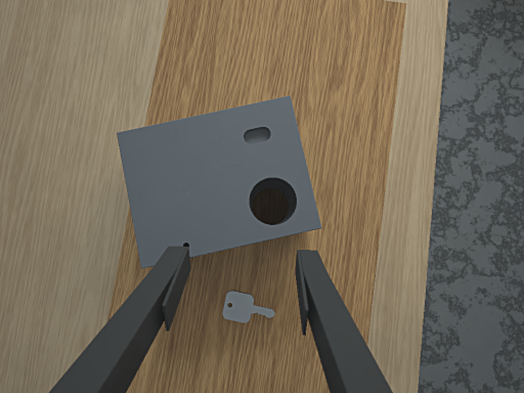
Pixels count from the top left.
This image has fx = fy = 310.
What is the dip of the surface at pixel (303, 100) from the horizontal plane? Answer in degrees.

0

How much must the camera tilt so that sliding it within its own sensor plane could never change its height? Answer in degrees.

5

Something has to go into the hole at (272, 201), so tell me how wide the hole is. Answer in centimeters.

3.3

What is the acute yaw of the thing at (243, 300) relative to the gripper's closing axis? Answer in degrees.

10

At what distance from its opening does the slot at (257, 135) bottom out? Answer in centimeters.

0.5

